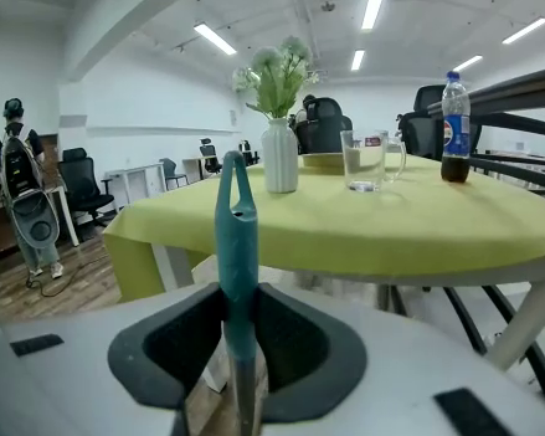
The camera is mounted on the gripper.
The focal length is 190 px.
- distance from camera to the surface at (350, 111): 488 centimeters
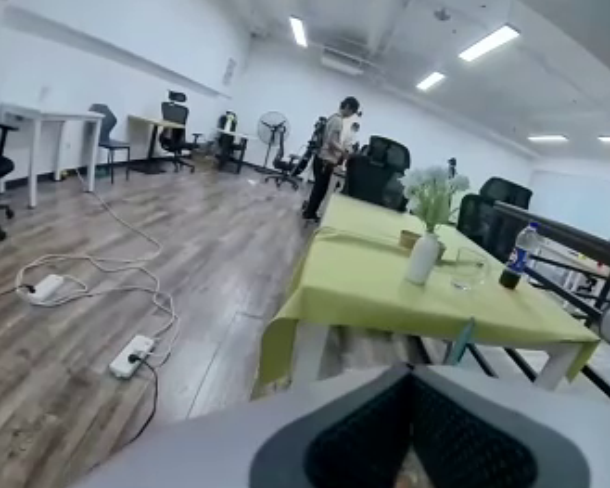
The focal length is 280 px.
- distance from camera to the surface at (444, 316): 50 centimeters
